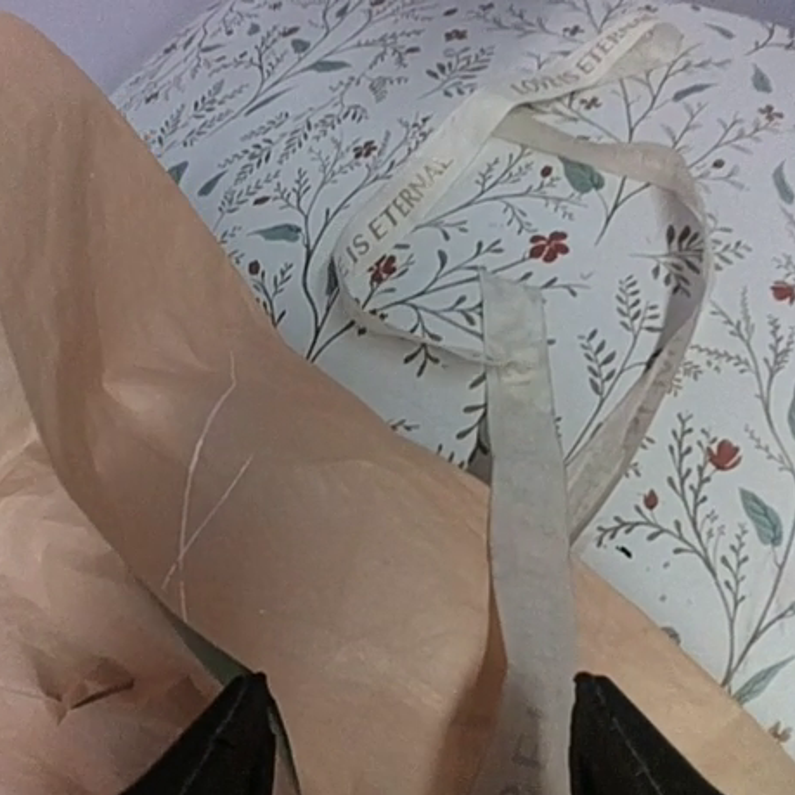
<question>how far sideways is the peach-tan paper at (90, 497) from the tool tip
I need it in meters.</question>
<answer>0.106 meters left</answer>
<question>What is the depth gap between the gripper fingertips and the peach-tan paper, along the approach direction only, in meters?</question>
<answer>0.077 meters</answer>
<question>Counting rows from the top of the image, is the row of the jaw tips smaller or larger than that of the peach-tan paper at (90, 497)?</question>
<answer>larger</answer>
